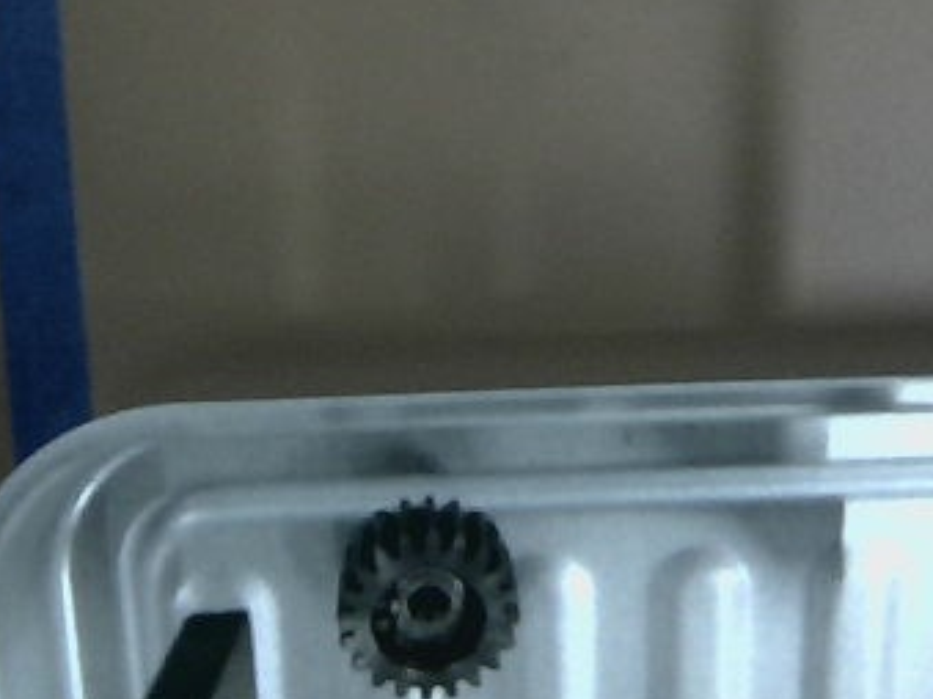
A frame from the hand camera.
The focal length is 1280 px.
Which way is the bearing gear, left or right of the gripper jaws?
left

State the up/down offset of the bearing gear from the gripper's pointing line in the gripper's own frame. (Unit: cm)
up 1.1 cm

